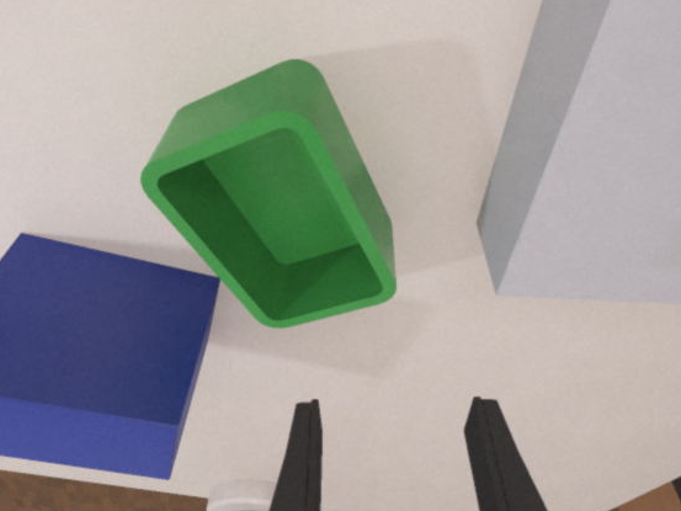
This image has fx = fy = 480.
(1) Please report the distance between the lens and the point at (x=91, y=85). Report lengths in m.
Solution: Roughly 0.181 m
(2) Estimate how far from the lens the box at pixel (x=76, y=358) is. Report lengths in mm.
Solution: Roughly 199 mm
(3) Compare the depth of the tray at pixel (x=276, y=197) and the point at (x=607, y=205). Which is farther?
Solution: The tray at pixel (x=276, y=197)
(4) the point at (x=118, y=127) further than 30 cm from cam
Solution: No
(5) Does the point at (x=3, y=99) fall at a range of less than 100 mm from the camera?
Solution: No
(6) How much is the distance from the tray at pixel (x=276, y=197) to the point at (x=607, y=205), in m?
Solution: Roughly 0.128 m
